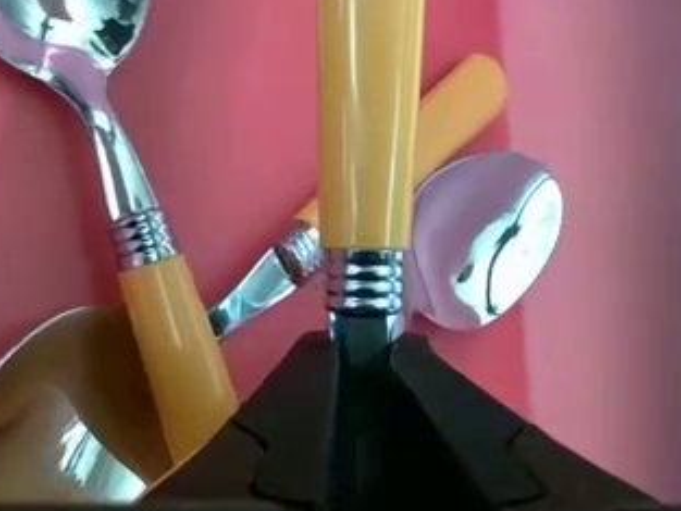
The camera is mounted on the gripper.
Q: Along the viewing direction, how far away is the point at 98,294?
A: 13.5 cm
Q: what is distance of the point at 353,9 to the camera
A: 11.1 cm
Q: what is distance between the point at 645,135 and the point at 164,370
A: 17.0 cm
